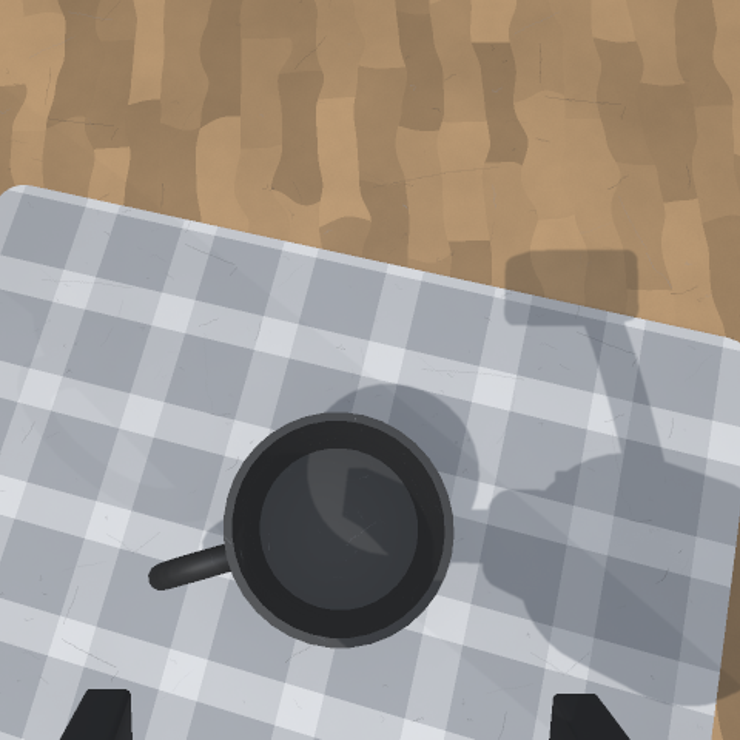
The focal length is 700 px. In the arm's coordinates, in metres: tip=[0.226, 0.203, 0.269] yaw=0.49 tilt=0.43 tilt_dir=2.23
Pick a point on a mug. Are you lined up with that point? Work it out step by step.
Mug: pixel (330, 532)
Where the gripper would land: (341, 618)
Gap right in the image ≈ -0.005 m
Gap up in the image ≈ 0.037 m
Image right, in the arm's axes = (cos(yaw), sin(yaw)) = (cos(0.49), sin(0.49)) = (0.882, 0.471)
Image up, in the arm's axes = (-sin(yaw), cos(yaw)) = (-0.471, 0.882)
Move = gap right · image right + gap up · image up = -0.005 · (0.882, 0.471) + 0.037 · (-0.471, 0.882) = (-0.022, 0.030) m
Target = tip + move = (0.226, 0.203) + (-0.022, 0.030) = (0.204, 0.233) m
Distance to move = √((-0.022)² + 0.030²) = 0.037 m
Lined up (within 0.02 m)? 0.037 ≥ 0.02, so no
